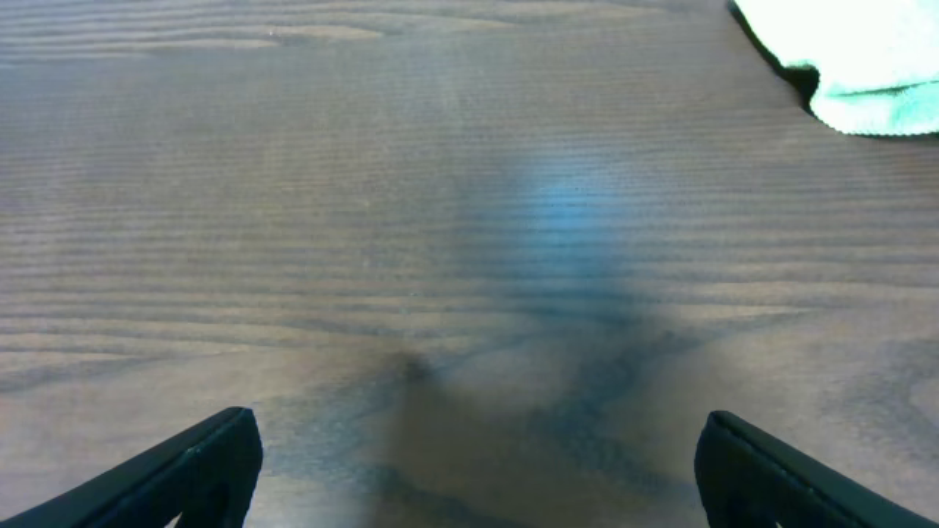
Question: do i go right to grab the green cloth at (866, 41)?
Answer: Yes

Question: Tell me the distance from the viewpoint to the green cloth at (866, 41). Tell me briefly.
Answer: It's about 23.9cm away.

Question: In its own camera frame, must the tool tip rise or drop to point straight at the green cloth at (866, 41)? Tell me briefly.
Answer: The answer is up.

